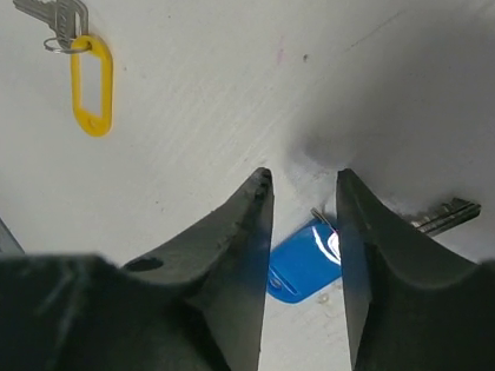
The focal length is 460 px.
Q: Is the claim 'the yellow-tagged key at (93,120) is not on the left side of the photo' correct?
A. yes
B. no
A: B
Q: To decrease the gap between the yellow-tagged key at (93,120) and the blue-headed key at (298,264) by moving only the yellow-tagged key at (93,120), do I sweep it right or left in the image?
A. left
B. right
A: B
